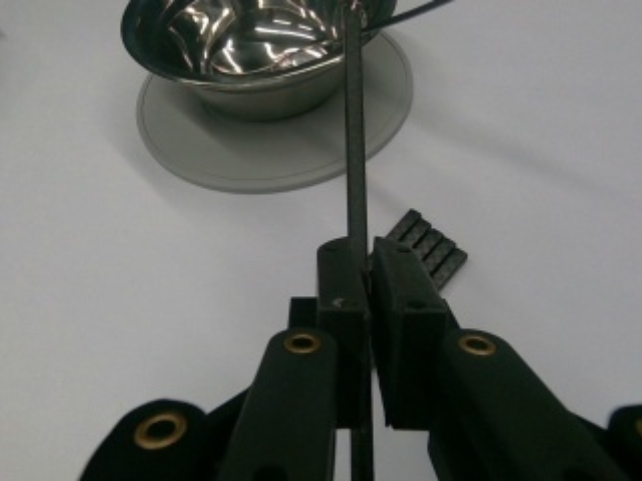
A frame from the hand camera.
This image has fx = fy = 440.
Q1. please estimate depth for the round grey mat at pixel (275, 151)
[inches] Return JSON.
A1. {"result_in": 8.8}

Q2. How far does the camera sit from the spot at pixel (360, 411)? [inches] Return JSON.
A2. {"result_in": 3.1}

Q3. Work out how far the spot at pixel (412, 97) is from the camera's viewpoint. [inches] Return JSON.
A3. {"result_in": 9.4}

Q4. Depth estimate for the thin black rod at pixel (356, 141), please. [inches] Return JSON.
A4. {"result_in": 4.7}

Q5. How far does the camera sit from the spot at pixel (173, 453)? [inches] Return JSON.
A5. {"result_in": 2.0}

